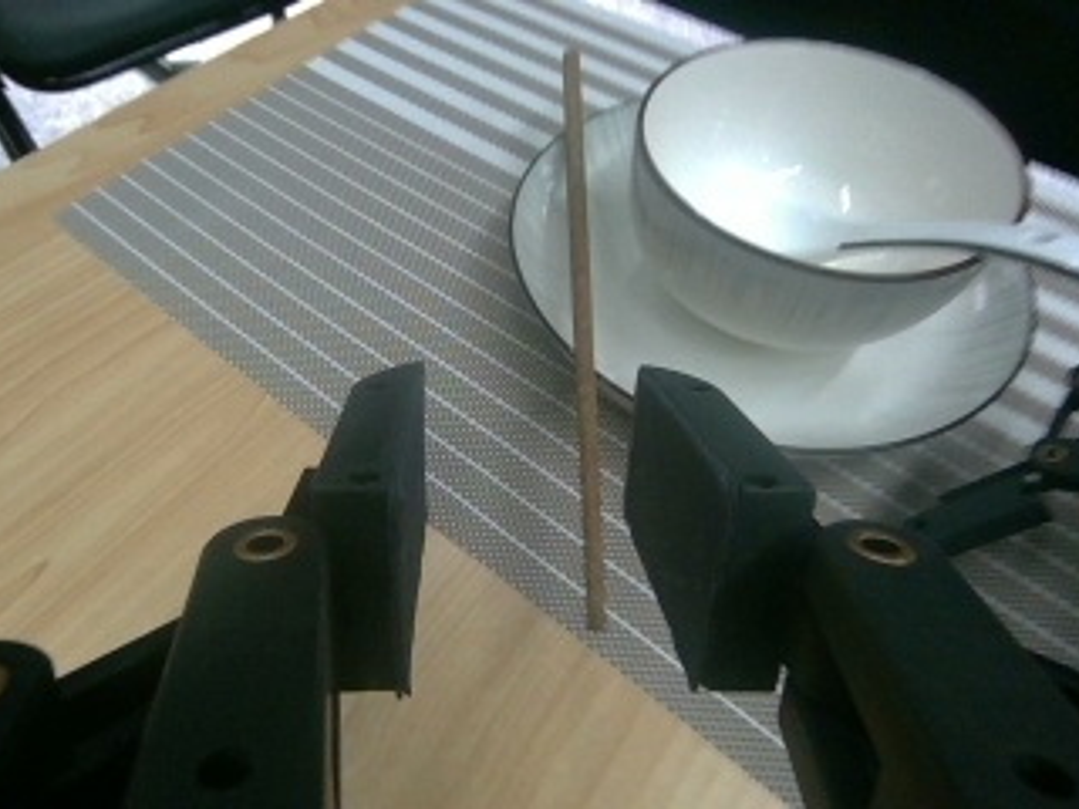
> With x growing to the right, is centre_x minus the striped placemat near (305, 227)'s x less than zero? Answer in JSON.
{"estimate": "no"}
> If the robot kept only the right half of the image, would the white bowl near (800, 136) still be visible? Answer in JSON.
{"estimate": "yes"}
